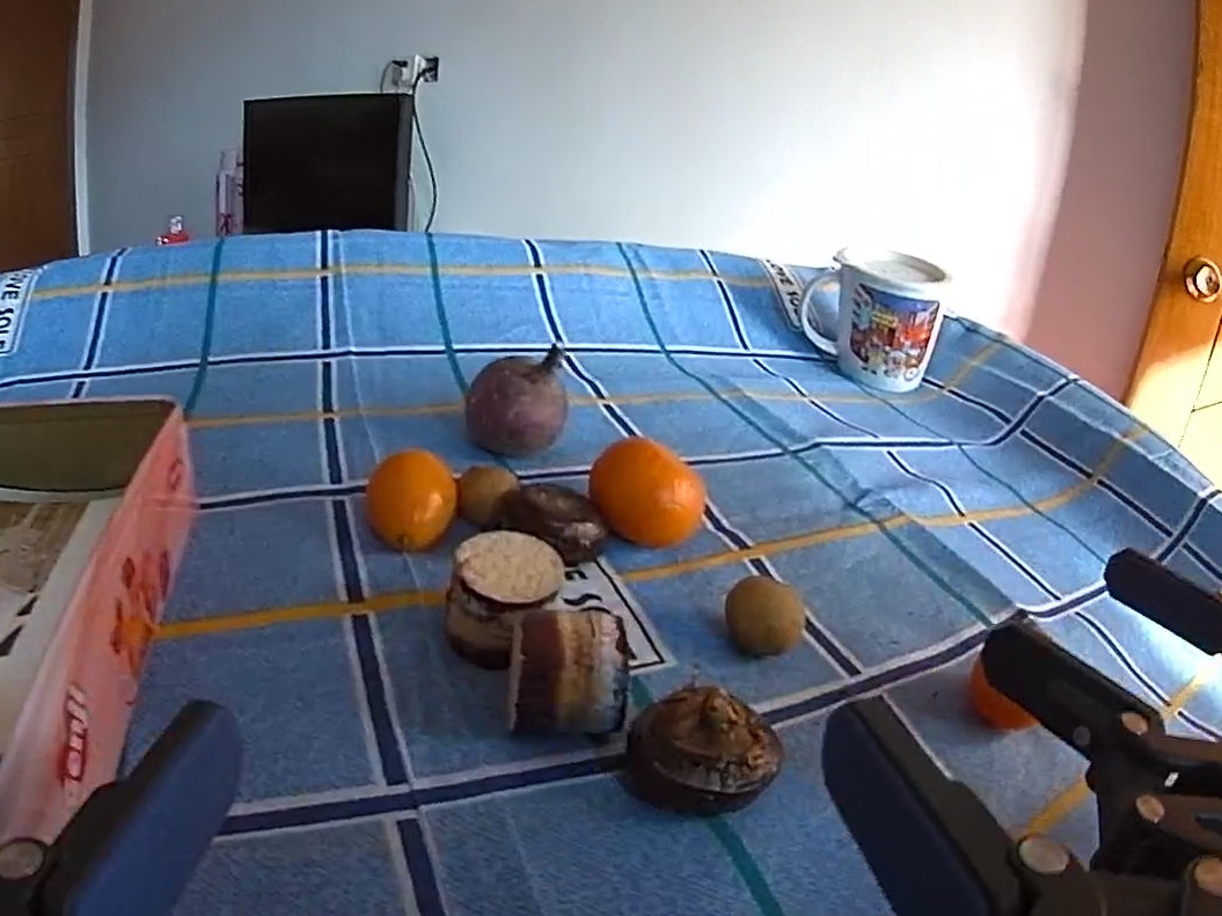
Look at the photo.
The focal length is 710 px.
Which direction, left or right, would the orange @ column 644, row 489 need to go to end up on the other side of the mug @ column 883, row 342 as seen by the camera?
Right.
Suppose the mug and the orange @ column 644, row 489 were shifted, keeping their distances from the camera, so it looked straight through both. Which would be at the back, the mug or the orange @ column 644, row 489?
The mug.
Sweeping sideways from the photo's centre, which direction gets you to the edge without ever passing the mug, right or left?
Left.
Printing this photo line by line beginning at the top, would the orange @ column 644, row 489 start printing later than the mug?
Yes.
